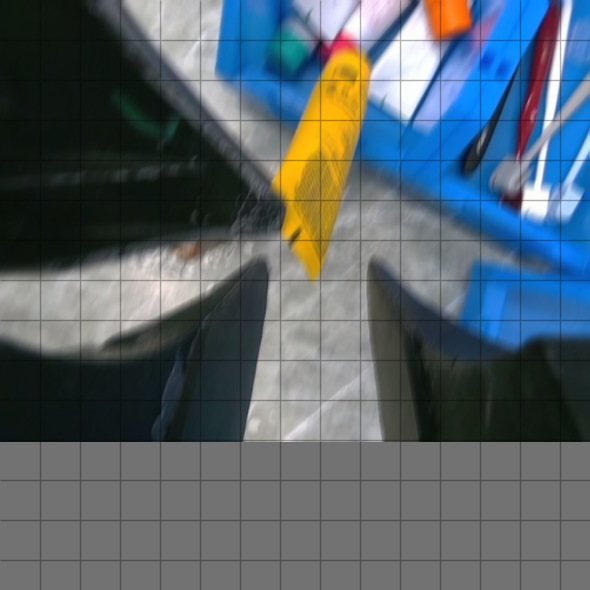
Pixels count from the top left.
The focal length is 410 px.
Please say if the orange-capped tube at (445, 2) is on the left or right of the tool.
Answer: Relative to my fingers, the orange-capped tube at (445, 2) is on my right.
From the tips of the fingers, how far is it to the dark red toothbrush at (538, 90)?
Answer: The gap between the jaw tips and the dark red toothbrush at (538, 90) is about 280 millimeters.
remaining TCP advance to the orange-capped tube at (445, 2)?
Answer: For the fingertips to be even with the orange-capped tube at (445, 2), the arm must advance 220 millimeters.
